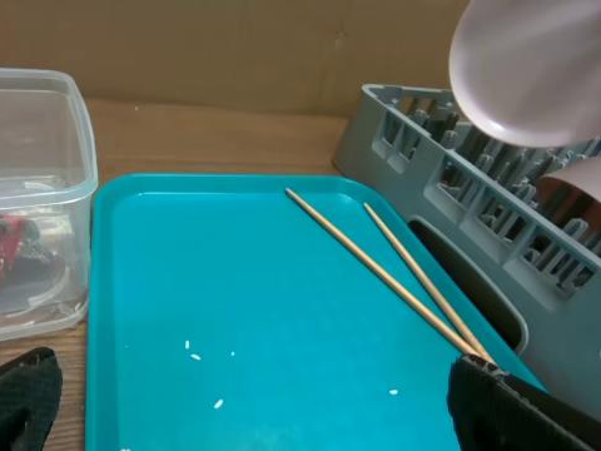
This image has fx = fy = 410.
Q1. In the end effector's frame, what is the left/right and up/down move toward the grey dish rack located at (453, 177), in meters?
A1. You'd move 0.185 m right and 0.053 m down.

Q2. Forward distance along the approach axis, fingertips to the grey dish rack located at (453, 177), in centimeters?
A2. About 29.1 cm.

